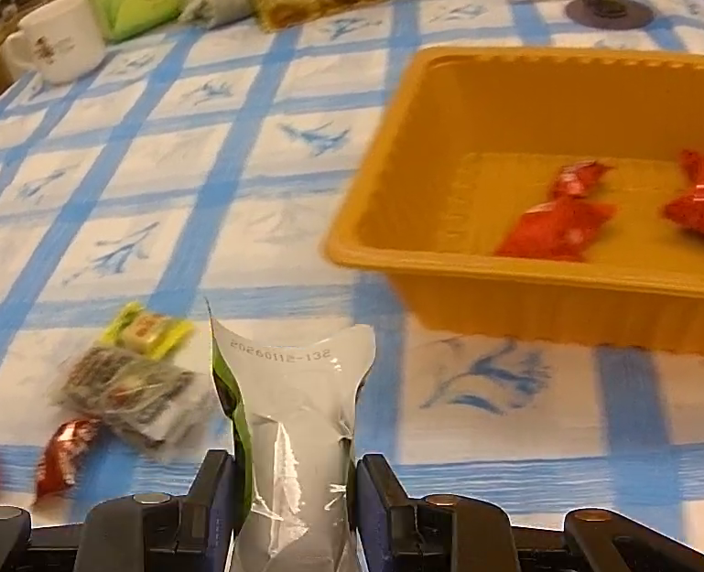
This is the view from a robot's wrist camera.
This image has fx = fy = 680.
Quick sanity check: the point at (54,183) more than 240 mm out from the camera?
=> Yes.
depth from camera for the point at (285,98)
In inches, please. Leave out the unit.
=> 21.6
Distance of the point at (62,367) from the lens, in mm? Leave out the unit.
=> 358
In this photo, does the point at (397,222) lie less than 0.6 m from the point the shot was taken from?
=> Yes.
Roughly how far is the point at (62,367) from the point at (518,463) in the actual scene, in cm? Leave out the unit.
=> 24.8
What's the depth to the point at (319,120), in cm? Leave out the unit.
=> 51.2
